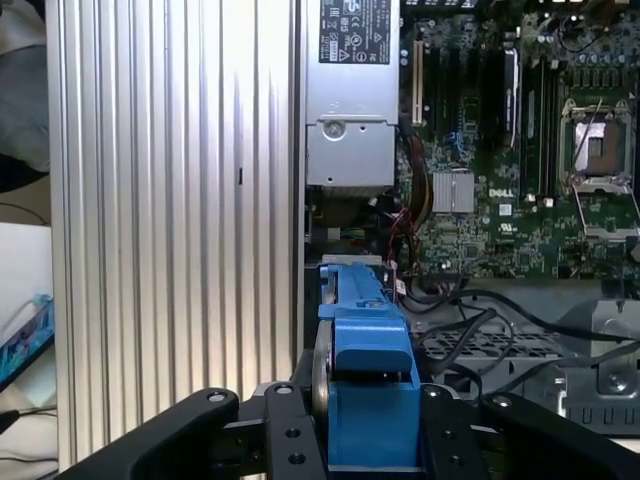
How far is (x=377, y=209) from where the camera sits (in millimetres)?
400

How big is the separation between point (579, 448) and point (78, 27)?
22.17 inches

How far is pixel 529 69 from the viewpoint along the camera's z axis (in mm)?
406

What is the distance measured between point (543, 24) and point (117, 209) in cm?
50.5

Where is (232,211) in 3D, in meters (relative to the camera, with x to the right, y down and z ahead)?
(-0.098, -0.038, 0.446)

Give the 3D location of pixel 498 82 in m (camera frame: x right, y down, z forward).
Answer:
(0.170, -0.154, 0.372)

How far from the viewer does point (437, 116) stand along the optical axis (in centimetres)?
42.2

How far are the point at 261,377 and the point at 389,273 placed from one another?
0.236m

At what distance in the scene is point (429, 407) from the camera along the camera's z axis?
111 millimetres

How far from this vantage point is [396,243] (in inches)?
15.22

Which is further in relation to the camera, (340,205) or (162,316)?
(162,316)

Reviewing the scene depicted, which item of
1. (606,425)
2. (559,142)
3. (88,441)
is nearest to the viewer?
(606,425)

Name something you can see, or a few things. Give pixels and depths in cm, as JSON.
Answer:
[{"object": "disk", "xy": [321, 375], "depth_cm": 11.9}]

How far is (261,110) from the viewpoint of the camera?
0.445 m

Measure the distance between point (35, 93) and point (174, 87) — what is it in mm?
280

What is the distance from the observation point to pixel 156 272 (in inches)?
17.57

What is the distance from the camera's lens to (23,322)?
55.2cm
